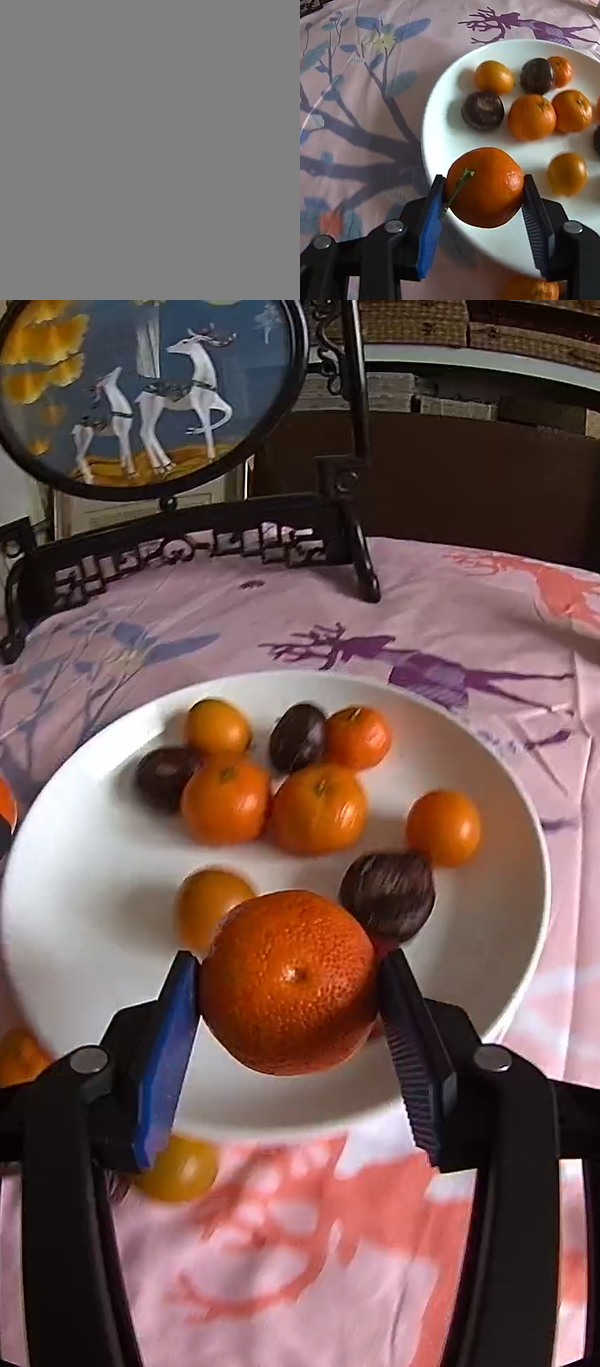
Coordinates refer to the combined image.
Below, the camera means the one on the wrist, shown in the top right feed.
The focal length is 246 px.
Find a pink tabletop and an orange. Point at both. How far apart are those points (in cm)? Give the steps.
Pink tabletop: pixel (323, 88), depth ≈ 24.9 cm
Orange: pixel (485, 186), depth ≈ 10.5 cm
Offset across the image ≈ 20.4 cm
Depth offset = 24.9 − 10.5 = 14.4 cm
Straight-line distance = √(offset across the image² + depth offset²) = √(20.4² + 14.4²) = 25.0 cm
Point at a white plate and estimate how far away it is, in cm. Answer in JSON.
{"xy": [438, 120], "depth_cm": 21.5}
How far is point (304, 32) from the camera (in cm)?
30.2
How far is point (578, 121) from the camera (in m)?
0.228
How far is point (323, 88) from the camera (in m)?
0.250
